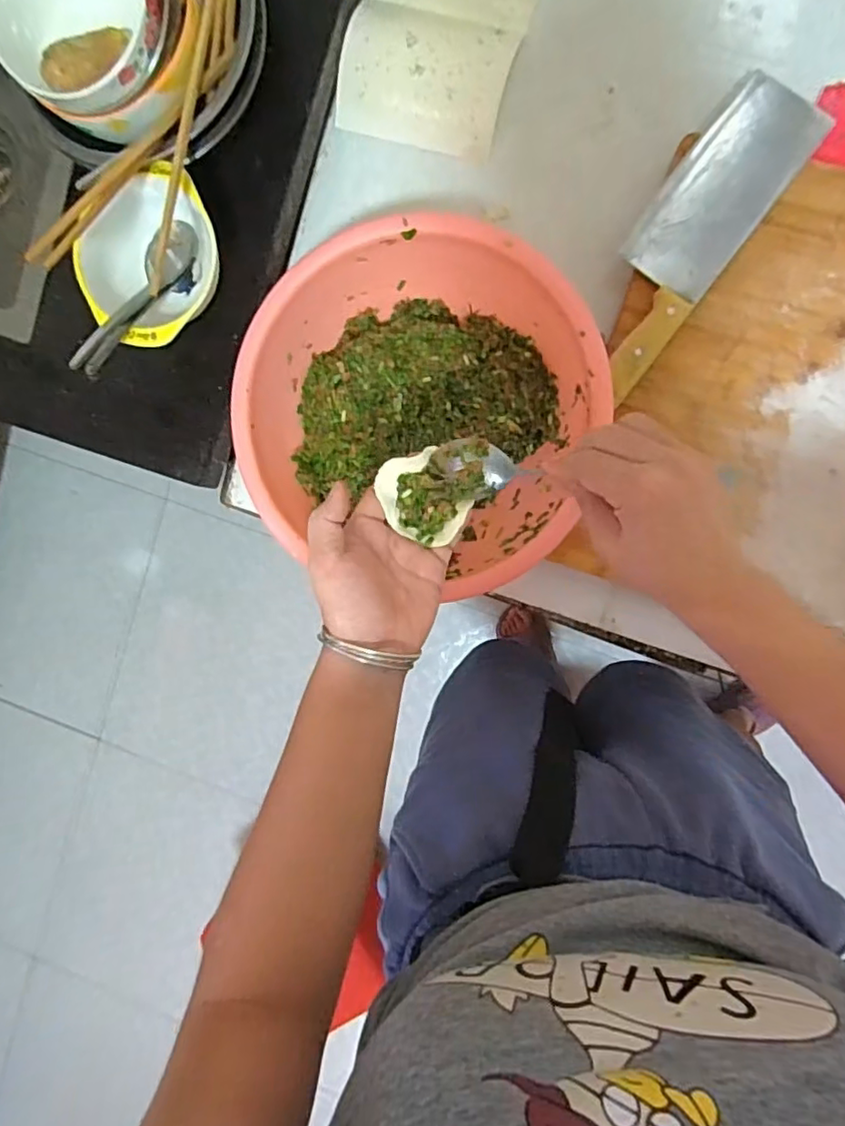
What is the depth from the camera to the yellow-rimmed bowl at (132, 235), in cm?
49.9
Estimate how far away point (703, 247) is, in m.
0.489
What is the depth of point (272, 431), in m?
0.461
